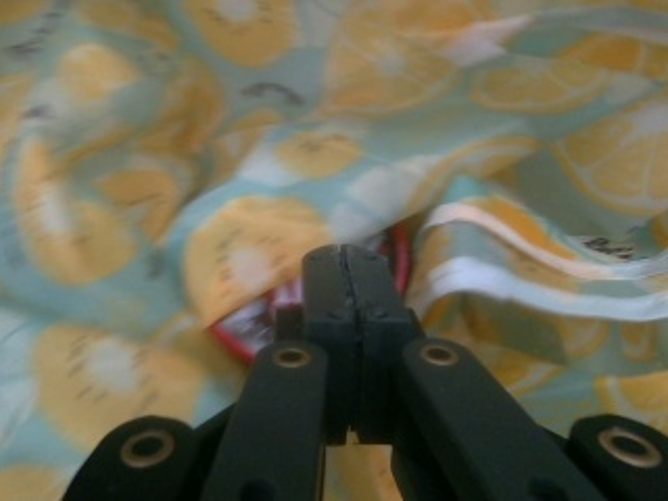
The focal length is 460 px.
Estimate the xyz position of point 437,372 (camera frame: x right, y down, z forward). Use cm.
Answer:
(1.4, 1.7, 6.6)

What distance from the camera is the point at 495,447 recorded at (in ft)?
0.175

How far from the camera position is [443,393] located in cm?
6.2

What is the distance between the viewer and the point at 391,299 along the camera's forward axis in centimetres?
7.9

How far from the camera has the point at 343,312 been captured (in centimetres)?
7.6

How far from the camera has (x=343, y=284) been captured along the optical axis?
0.276 feet

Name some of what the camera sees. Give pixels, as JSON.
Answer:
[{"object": "bag", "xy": [115, 134]}]

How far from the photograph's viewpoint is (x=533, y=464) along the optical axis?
0.051 m

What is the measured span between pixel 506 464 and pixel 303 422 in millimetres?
23

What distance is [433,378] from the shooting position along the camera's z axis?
64 millimetres

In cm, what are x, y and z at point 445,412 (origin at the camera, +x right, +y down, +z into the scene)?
(1.4, 2.1, 5.9)

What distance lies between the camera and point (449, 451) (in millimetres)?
56
